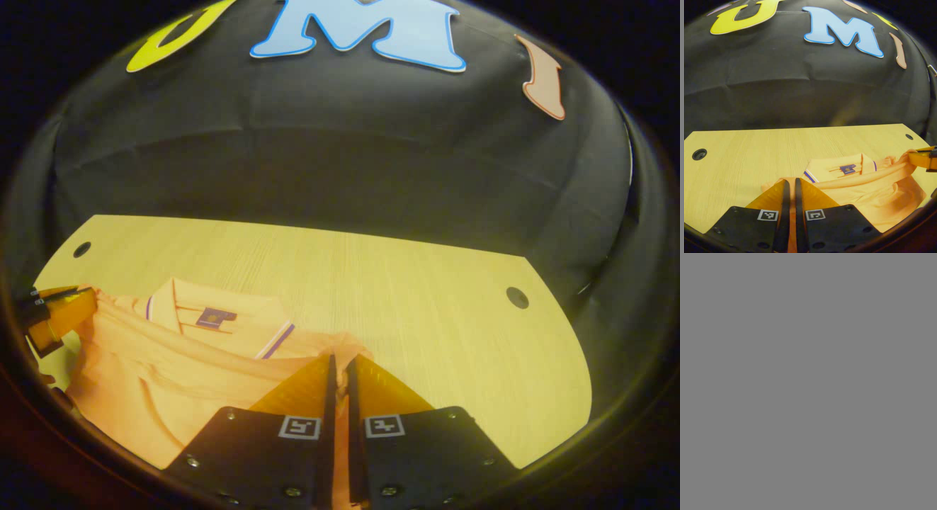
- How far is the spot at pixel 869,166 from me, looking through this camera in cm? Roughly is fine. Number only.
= 24
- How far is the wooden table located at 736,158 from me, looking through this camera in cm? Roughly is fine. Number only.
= 23
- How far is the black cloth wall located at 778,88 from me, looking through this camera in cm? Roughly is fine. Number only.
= 35
